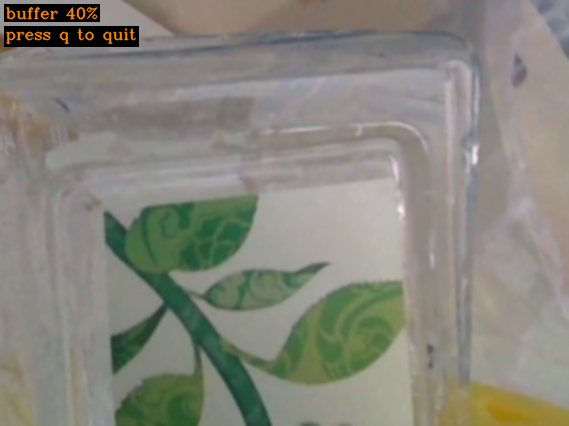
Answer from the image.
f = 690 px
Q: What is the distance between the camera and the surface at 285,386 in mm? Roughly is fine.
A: 71 mm
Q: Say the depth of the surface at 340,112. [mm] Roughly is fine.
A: 70 mm
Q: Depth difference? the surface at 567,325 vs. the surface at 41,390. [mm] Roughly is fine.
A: 251 mm
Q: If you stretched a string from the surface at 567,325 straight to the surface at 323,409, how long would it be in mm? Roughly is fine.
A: 274 mm
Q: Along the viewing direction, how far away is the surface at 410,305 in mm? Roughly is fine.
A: 74 mm
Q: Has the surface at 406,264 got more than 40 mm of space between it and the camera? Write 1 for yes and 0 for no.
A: 1
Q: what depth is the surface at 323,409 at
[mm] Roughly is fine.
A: 72 mm
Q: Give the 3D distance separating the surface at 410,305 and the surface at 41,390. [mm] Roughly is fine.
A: 38 mm
